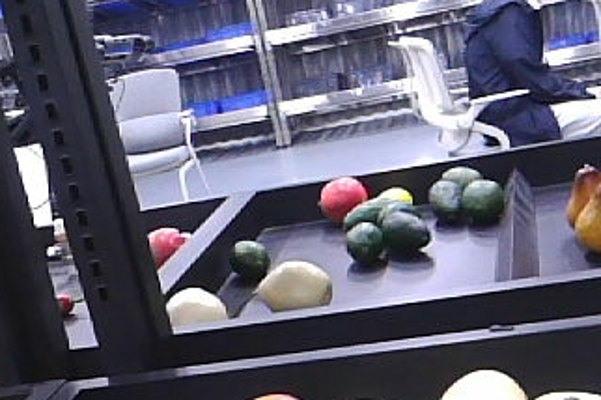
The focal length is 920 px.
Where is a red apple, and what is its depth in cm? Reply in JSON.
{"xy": [344, 195], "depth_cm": 152.7}
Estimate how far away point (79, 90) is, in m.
0.831
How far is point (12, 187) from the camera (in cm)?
91.3
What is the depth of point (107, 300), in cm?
87.4
